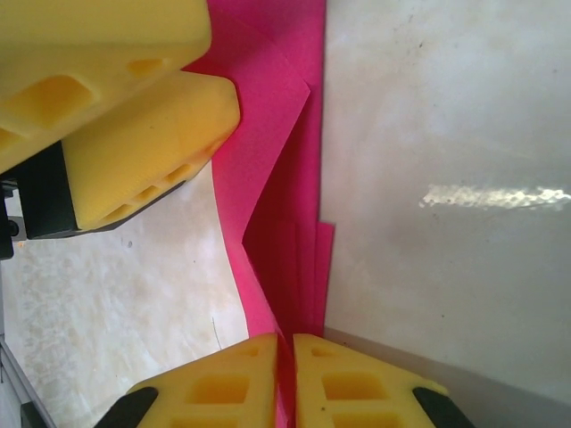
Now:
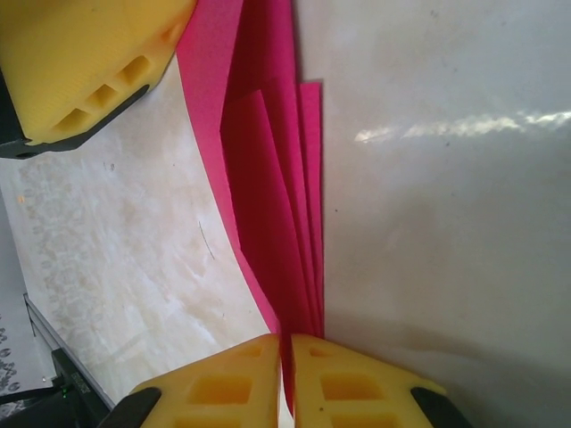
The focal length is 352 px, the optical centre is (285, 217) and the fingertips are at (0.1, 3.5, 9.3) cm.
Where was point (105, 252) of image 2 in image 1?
[106, 319]
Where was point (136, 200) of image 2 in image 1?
[150, 279]
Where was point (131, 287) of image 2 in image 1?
[129, 358]
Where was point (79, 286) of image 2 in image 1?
[70, 344]
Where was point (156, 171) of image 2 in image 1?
[175, 260]
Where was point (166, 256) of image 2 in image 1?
[173, 340]
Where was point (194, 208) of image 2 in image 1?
[209, 305]
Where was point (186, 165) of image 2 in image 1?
[208, 265]
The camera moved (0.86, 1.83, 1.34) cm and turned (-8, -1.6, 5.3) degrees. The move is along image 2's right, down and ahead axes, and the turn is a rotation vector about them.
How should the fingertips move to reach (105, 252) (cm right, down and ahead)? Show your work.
Match in image 1: (106, 319)
Lens distortion: small
With the camera's turn undone = (106, 319) rotated by (8, 1.6, -5.3) degrees = (131, 281)
Parallax in y = 281 - 252 = 29 px
Pixels from centre = 281 - 217 = 64 px
Depth = (focal length · move down - pixels from centre · move ahead) / parallax = (352 · 1.83 - 64 · 1.34) / 29 = (644.16 - 85.76) / 29 = 558.4 / 29 = 19.3 cm
Right of the camera = (x - centre x) · depth / focal length = (105 - 285) · 19.3 / 352 = -9.9 cm
Down from the camera = (y - centre y) · depth / focal length = (252 - 217) · 19.3 / 352 = 1.9 cm
From the fingertips = (right, down, depth) - fingertips = (-9.9, 1.9, 19.3) - (0.1, 3.5, 9.3) = (-10.0, -1.6, 10.0) cm
Between the fingers? no
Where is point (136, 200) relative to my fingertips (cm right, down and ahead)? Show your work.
Match in image 1: (150, 279)
Lens distortion: small
With the camera's turn undone = (150, 279) rotated by (8, 1.6, -5.3) degrees = (167, 240)
Parallax in y = 240 - 200 = 40 px
Pixels from centre = 240 - 217 = 23 px
Depth = (focal length · move down - pixels from centre · move ahead) / parallax = (352 · 1.83 - 23 · 1.34) / 40 = (644.16 - 30.82) / 40 = 613.34 / 40 = 15.3 cm
Right of the camera = (x - centre x) · depth / focal length = (136 - 285) · 15.3 / 352 = -6.5 cm
Down from the camera = (y - centre y) · depth / focal length = (200 - 217) · 15.3 / 352 = -0.7 cm
From the fingertips = (right, down, depth) - fingertips = (-6.5, -0.7, 15.3) - (0.1, 3.5, 9.3) = (-6.6, -4.2, 6.0) cm
Between the fingers? no
